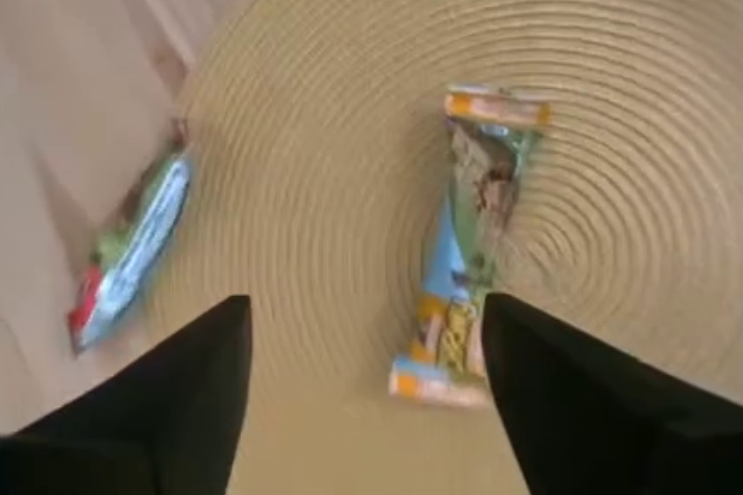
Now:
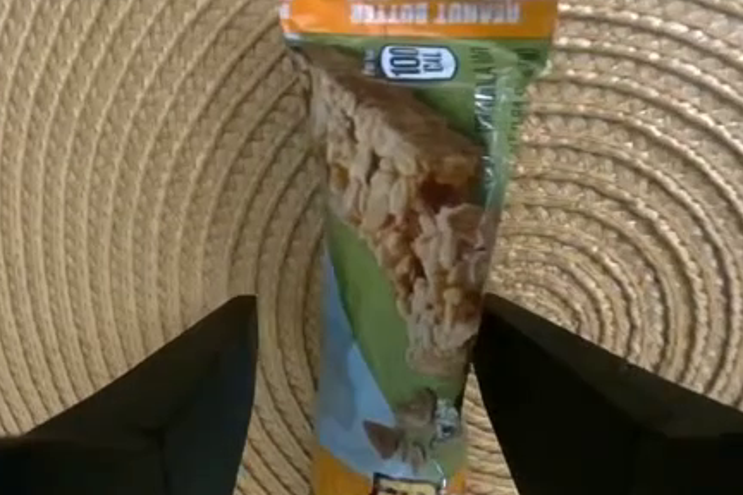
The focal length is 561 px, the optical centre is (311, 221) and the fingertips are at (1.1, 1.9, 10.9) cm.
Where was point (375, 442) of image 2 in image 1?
[454, 281]
